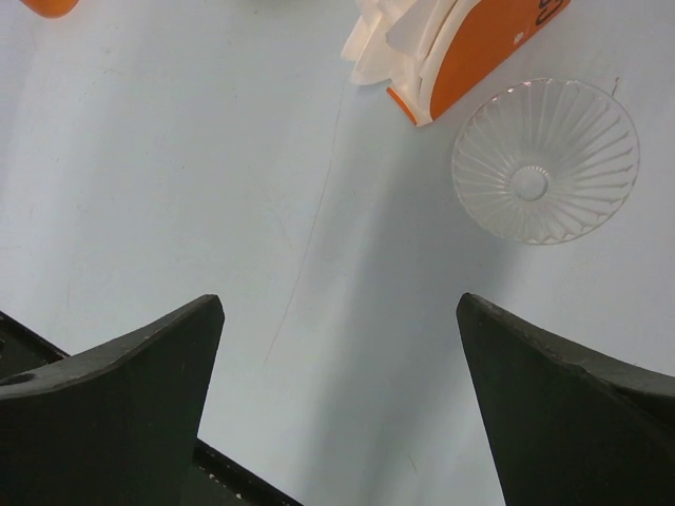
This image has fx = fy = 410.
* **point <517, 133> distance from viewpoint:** 0.305 m
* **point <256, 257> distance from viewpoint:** 0.377 m
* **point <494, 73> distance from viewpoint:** 0.316 m
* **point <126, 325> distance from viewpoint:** 0.425 m
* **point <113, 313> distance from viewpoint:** 0.432 m
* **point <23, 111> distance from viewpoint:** 0.498 m
